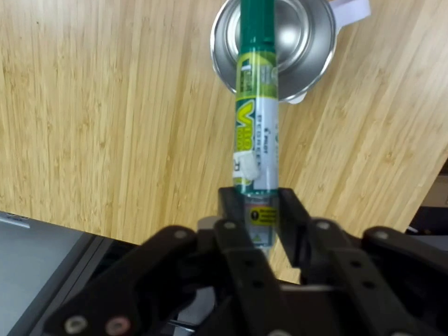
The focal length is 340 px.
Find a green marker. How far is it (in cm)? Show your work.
Position in the image: (257, 126)
Endpoints: (235, 128), (278, 128)
Size in the image = 278 - 235 = 43 px
Real size ≈ 2.2 cm
Depth = focal length * real size / size in the image = 340 * 2.2 / 43 = 17.4 cm
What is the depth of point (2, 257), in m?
0.956
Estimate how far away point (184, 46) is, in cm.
36.3
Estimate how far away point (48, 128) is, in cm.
43.7
